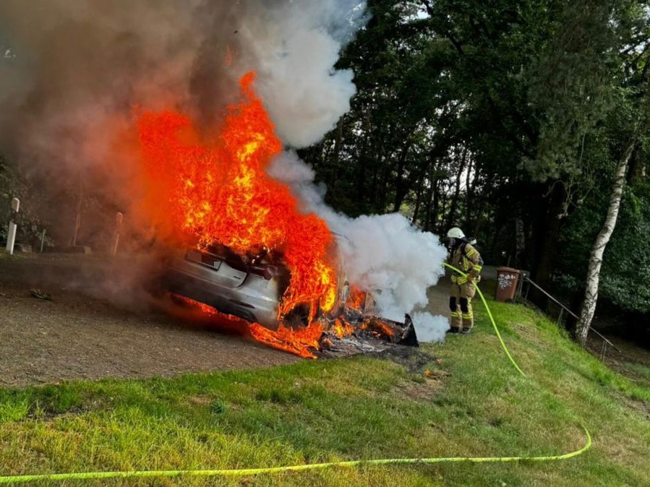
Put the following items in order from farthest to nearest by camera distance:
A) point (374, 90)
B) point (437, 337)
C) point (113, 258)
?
1. point (374, 90)
2. point (113, 258)
3. point (437, 337)

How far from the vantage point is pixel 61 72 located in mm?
8268

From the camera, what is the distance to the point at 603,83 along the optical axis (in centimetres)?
1320

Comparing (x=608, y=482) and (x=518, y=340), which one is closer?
(x=608, y=482)

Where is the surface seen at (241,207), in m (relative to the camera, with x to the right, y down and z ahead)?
(-1.24, -0.54, 7.98)

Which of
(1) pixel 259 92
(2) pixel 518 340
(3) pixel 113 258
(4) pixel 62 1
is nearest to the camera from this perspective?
(4) pixel 62 1

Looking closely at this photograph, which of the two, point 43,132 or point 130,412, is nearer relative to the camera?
point 130,412

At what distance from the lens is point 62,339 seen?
5573mm

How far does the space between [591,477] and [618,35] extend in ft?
33.0

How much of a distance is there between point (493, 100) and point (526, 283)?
6596 mm

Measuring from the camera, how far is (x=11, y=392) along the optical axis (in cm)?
370

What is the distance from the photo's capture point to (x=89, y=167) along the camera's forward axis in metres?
11.8

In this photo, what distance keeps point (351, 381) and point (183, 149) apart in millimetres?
4828

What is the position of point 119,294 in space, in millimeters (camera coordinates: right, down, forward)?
(-3475, 863, 9040)

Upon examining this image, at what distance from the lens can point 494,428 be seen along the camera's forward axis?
6.27m

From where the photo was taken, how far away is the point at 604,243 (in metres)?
17.8

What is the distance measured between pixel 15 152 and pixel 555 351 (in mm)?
13093

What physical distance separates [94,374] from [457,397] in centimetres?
427

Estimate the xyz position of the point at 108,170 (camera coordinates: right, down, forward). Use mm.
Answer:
(-4618, -1567, 11396)

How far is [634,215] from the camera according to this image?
64.9 ft

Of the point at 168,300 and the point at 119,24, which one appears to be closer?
the point at 119,24

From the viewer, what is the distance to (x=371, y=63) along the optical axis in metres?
22.8

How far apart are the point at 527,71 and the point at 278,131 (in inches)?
365
